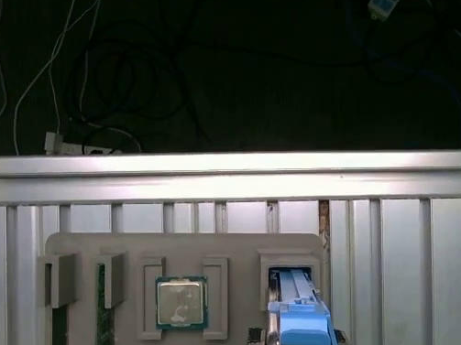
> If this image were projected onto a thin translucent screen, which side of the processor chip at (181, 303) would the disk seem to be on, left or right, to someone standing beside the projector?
right
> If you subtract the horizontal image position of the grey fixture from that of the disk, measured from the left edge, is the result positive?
yes
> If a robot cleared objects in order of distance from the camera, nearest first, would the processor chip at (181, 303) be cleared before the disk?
no
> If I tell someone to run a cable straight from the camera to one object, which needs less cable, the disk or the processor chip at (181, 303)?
the disk
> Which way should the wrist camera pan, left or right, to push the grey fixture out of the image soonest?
right
